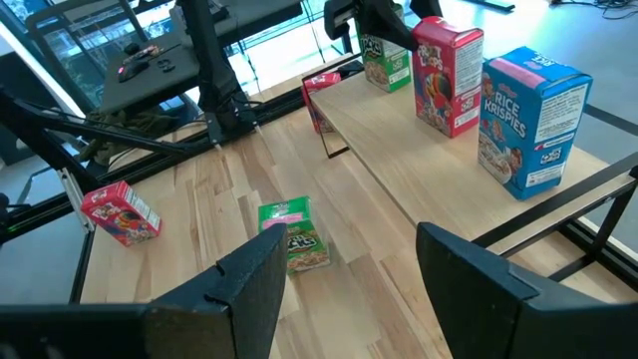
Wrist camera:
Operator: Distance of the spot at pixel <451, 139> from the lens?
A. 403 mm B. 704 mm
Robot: A.
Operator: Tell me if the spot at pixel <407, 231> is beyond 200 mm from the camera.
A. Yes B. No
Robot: A.
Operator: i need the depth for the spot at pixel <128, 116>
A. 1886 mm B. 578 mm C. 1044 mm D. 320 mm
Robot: C.
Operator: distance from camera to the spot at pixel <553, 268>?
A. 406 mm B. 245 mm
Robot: A.
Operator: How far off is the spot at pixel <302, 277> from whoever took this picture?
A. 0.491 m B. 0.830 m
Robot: A.
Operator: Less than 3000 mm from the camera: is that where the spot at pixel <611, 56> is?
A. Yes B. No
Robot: A.
